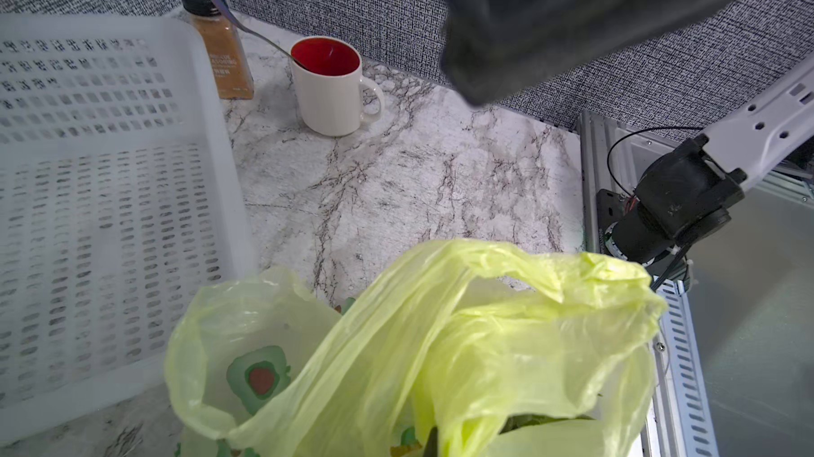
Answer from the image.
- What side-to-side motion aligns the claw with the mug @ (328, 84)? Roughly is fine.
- 13 centimeters to the left
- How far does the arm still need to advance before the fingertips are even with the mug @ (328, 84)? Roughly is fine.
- 34 centimeters
